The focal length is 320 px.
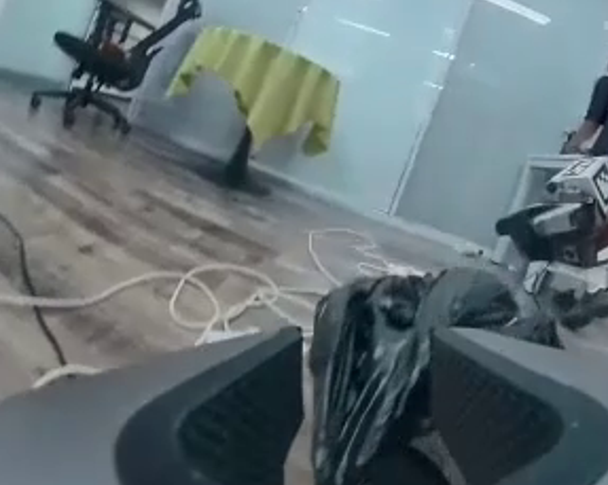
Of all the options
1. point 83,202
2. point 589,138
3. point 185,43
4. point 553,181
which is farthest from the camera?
point 185,43

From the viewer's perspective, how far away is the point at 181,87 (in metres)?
1.467

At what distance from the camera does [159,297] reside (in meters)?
0.670

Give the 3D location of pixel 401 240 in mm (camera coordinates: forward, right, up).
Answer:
(1816, 562, 2)

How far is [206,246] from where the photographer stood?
0.966m

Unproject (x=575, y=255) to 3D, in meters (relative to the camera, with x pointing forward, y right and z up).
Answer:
(0.382, 0.400, -0.037)

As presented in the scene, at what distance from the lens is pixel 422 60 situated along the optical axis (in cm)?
183.6

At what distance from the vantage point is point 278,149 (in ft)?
7.346

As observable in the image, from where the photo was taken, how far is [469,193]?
2001 millimetres

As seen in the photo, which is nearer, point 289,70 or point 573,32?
point 289,70

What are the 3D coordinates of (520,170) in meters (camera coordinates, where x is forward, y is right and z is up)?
(1.867, 1.494, 0.458)

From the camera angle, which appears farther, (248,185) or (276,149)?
(276,149)

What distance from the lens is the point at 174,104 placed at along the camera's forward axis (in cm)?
234.7

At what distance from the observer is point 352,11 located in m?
1.853

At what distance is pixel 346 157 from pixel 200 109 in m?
1.191

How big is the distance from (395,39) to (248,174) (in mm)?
1389

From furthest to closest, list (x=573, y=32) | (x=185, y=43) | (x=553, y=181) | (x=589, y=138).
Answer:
(x=185, y=43) → (x=573, y=32) → (x=589, y=138) → (x=553, y=181)

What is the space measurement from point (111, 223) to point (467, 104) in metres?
2.105

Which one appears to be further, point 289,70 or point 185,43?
point 185,43

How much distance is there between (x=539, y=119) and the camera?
1737 mm

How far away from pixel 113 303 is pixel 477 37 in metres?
2.423

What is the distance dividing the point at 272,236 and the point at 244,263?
0.312 metres

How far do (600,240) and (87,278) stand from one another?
36.42 inches
